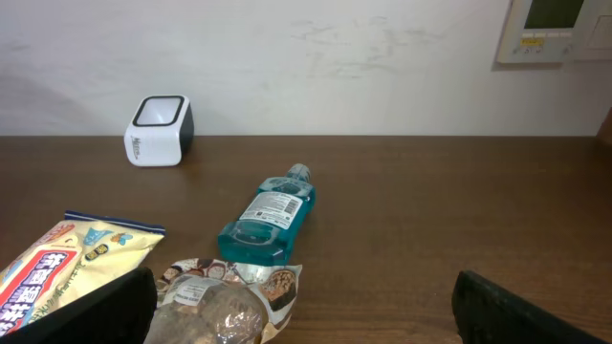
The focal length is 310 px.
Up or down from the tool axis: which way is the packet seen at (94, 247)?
down
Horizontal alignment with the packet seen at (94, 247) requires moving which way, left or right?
left
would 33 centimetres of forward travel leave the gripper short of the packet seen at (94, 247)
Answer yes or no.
no
